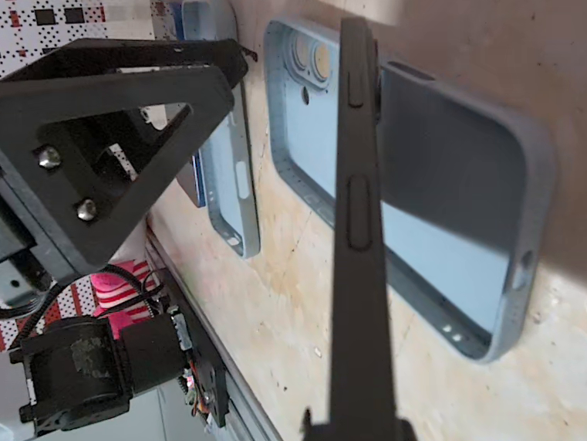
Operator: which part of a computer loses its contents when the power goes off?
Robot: RAM
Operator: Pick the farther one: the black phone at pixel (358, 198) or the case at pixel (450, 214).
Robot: the case
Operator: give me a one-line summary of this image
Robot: A wrist-camera view of black robot gripper parts and a dark, slim object with side buttons above a pale tabletop, with light blue phone cases lying on it.
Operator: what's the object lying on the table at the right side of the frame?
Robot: It's a phone case with its open side facing up.
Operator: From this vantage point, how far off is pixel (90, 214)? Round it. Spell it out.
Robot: eight inches
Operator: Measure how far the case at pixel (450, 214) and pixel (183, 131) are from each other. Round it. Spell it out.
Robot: four inches
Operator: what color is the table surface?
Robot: Pale beige
